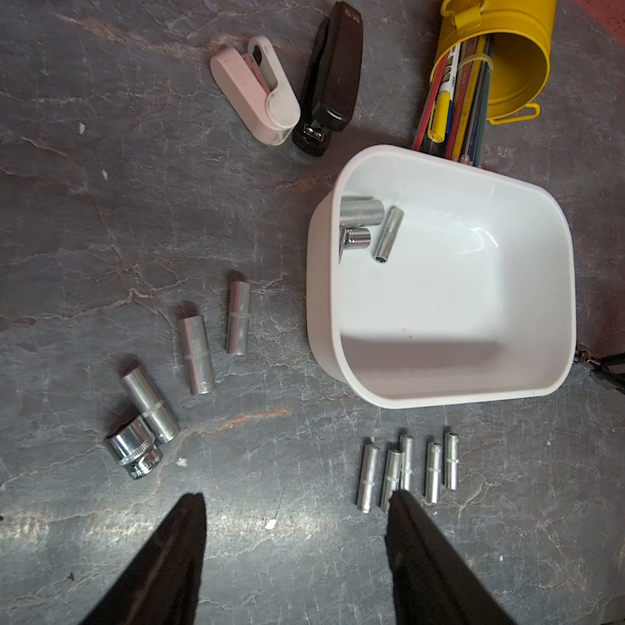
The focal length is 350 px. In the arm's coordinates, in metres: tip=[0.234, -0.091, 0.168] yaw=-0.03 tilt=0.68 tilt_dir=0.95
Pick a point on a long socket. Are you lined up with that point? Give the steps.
Long socket: pixel (192, 326)
Going straight down, the gripper lands at: (200, 406)
Offset right in the picture ≈ -0.008 m
Offset up in the picture ≈ 0.052 m
Picture right, in the arm's axes = (cos(yaw), sin(yaw)) = (cos(-0.03), sin(-0.03)) = (1.000, -0.030)
Picture up, in the arm's axes = (-sin(yaw), cos(yaw)) = (0.030, 1.000)
Move = offset right × picture right + offset up × picture up = -0.008 × (1.000, -0.030) + 0.052 × (0.030, 1.000) = (-0.006, 0.052) m
Target = tip + move = (0.234, -0.091) + (-0.006, 0.052) = (0.228, -0.039) m
Distance to move = √((-0.006)² + 0.052²) = 0.052 m
Lined up (within 0.02 m)? 0.052 ≥ 0.02, so no
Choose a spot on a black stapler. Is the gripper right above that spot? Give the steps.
Black stapler: pixel (332, 72)
Going straight down, the gripper lands at: (200, 406)
Offset right in the picture ≈ 0.079 m
Offset up in the picture ≈ 0.220 m
Picture right, in the arm's axes = (cos(yaw), sin(yaw)) = (cos(-0.03), sin(-0.03)) = (1.000, -0.030)
Picture up, in the arm's axes = (-sin(yaw), cos(yaw)) = (0.030, 1.000)
Move = offset right × picture right + offset up × picture up = 0.079 × (1.000, -0.030) + 0.220 × (0.030, 1.000) = (0.086, 0.218) m
Target = tip + move = (0.234, -0.091) + (0.086, 0.218) = (0.320, 0.127) m
Distance to move = √(0.086² + 0.218²) = 0.234 m
Lined up (within 0.02 m)? 0.234 ≥ 0.02, so no
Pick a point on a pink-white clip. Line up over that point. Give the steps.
Pink-white clip: pixel (252, 79)
Going straight down, the gripper lands at: (200, 406)
Offset right in the picture ≈ 0.027 m
Offset up in the picture ≈ 0.213 m
Picture right, in the arm's axes = (cos(yaw), sin(yaw)) = (cos(-0.03), sin(-0.03)) = (1.000, -0.030)
Picture up, in the arm's axes = (-sin(yaw), cos(yaw)) = (0.030, 1.000)
Move = offset right × picture right + offset up × picture up = 0.027 × (1.000, -0.030) + 0.213 × (0.030, 1.000) = (0.033, 0.212) m
Target = tip + move = (0.234, -0.091) + (0.033, 0.212) = (0.267, 0.121) m
Distance to move = √(0.033² + 0.212²) = 0.215 m
Lined up before the move (within 0.02 m)? 0.215 ≥ 0.02, so no
